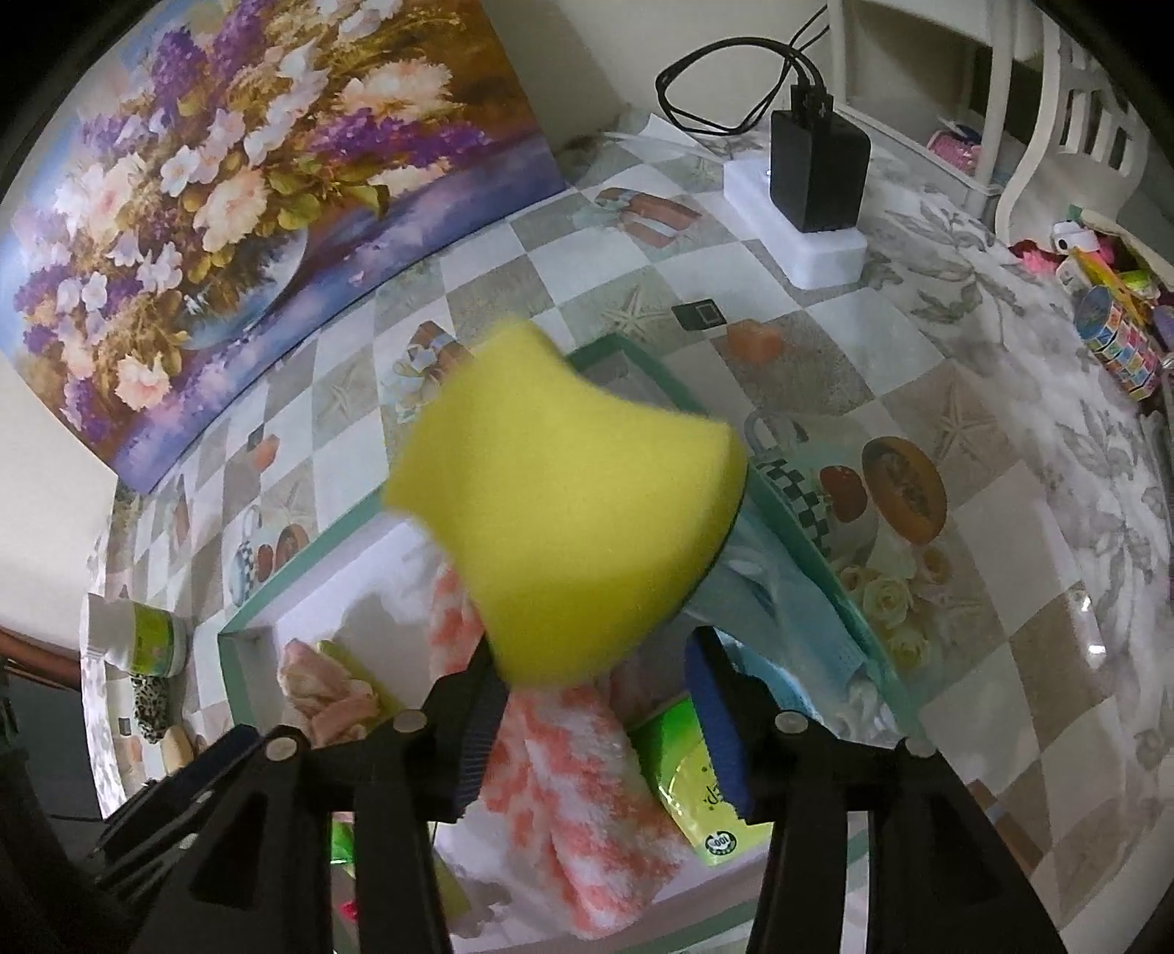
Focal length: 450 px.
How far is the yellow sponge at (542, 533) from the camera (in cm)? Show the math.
True size ≈ 7.1 cm
Edge pixels: (489, 638), (613, 396)
Size in pixels = √((613 − 489)² + (638 − 396)²) = 272 px
Depth = focal length × true size / size in pixels = 450 × 7.1 / 272 = 11.7 cm
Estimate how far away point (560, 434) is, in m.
0.116
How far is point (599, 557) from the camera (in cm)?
10.7
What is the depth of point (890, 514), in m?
0.166
